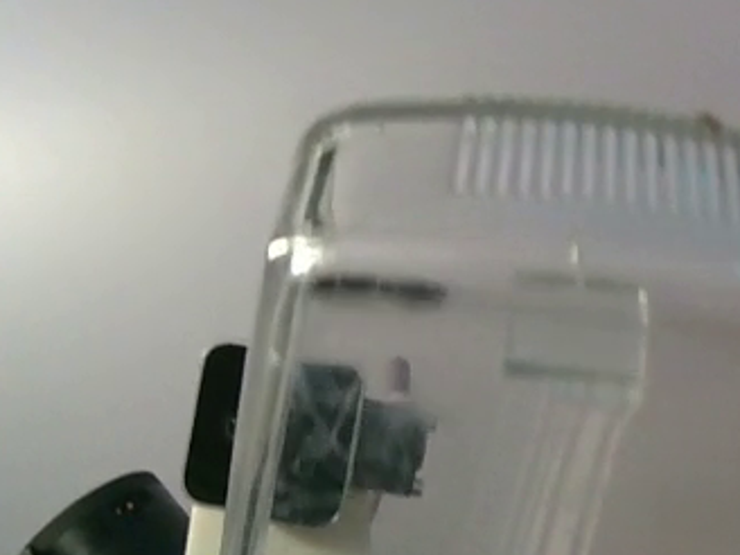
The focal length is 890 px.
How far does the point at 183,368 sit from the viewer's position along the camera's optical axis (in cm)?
71.8

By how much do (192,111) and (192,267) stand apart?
13.0 cm

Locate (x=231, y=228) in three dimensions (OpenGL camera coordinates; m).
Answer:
(-0.112, 0.039, -0.736)

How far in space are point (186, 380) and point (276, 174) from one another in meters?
0.183

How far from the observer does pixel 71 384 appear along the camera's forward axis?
71.4 cm

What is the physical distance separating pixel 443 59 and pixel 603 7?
153 mm

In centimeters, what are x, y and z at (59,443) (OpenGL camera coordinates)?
(-24.2, -13.1, -70.8)

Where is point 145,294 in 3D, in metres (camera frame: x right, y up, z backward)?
(-0.179, -0.014, -0.726)

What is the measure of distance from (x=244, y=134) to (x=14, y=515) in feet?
1.158

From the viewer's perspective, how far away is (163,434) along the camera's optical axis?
27.95 inches

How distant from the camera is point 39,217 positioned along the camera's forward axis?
73.3 cm

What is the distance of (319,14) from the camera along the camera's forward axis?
2.509 ft

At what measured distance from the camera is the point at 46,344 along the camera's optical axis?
2.358ft

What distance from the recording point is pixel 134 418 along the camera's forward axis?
0.711m

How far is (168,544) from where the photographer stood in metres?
0.290

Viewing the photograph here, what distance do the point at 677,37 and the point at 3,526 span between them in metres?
0.696

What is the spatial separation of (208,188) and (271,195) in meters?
0.051

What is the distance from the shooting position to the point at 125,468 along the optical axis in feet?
2.325
